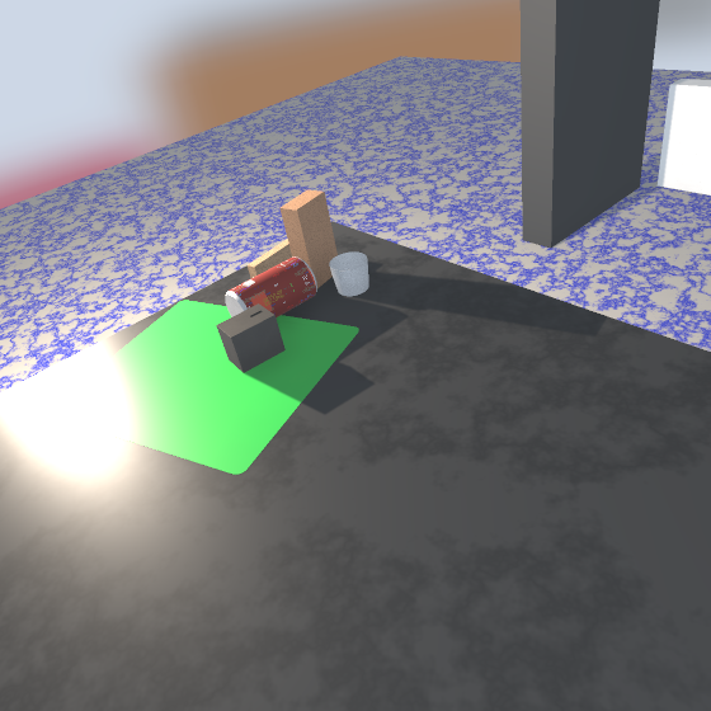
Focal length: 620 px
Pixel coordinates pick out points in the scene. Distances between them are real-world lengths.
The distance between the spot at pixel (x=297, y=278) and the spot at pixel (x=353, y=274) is 8.1 centimeters.
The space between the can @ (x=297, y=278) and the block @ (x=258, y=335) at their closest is 1.2 centimeters.
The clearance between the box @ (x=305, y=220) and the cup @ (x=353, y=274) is 2.5 centimeters.
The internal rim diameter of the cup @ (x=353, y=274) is 5.5 centimeters.
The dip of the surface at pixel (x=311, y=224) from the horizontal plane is 90°.
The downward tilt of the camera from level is 36°.
